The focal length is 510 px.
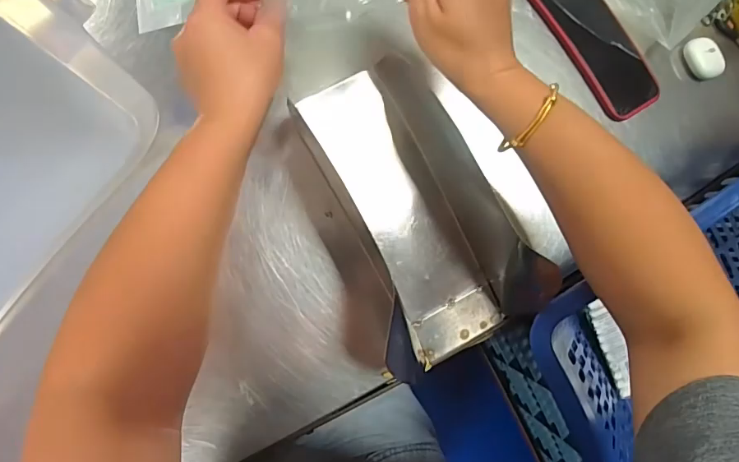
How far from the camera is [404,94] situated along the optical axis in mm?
400

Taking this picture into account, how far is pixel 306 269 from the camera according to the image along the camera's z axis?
406 mm

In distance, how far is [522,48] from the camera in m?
0.442

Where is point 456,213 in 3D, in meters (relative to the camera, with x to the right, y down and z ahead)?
(0.071, -0.016, 0.412)

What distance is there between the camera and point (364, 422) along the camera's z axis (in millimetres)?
454

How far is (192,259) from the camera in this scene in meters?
0.270

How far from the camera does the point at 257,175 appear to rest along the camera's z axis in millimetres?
410

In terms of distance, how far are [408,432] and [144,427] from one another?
0.306 m

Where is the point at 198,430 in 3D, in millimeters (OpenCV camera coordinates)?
(-146, 169, 391)

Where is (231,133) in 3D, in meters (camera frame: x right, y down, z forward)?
(-0.081, -0.061, 0.297)

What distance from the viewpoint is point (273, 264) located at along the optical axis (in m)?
0.405

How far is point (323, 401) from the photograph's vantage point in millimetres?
406

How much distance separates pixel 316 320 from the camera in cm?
40.7
